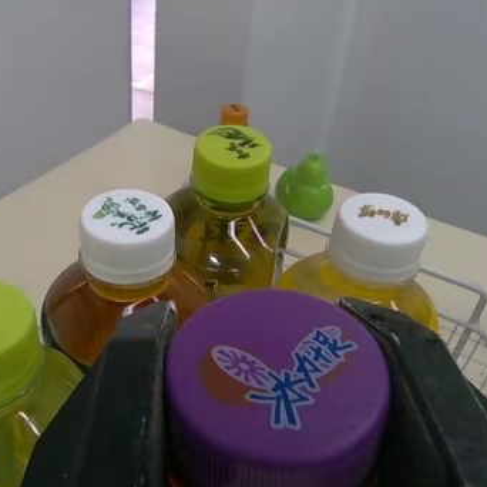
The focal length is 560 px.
Prompt: What are the coordinates, in centimeters, of the yellow bottle in a camera-centered frame with axes x right, y down, z forward?
Response: (5.2, -0.1, 18.4)

